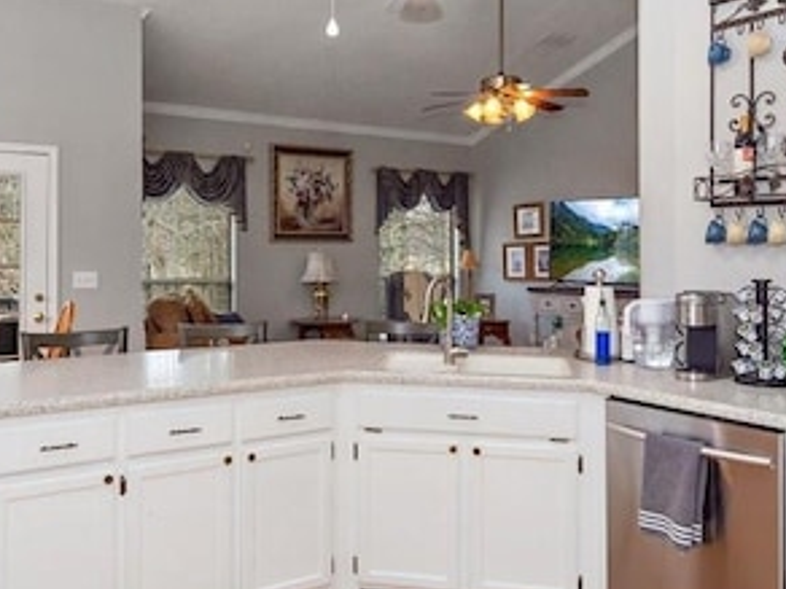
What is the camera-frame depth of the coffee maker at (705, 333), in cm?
281.6
